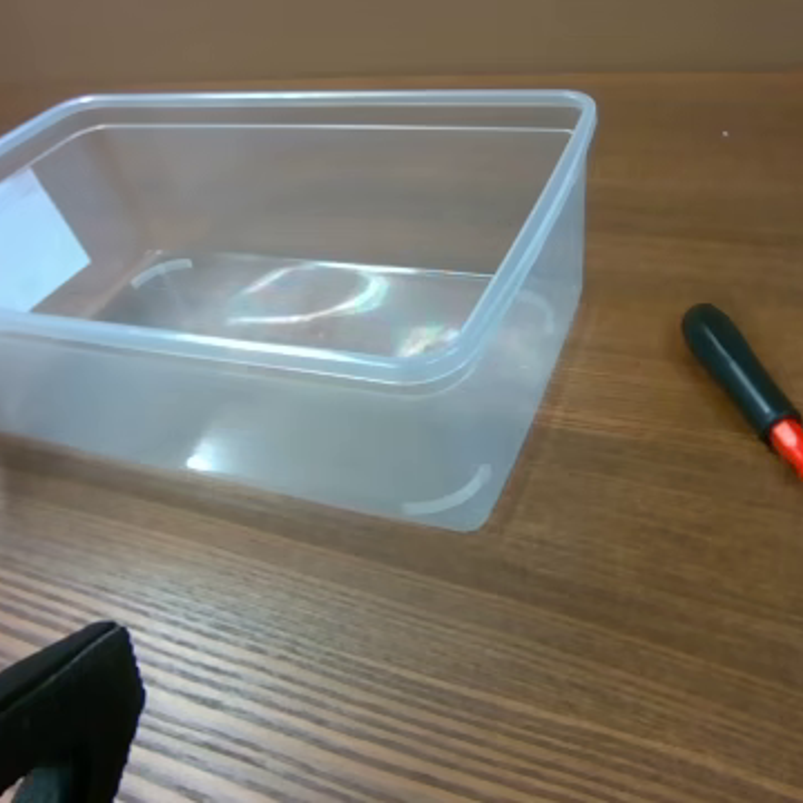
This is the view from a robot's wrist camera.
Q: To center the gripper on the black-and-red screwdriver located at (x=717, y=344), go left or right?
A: Right.
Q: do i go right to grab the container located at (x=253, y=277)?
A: No.
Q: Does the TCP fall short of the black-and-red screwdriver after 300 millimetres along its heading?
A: No.
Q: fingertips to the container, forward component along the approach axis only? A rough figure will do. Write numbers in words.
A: Three hundred forty-six millimetres.
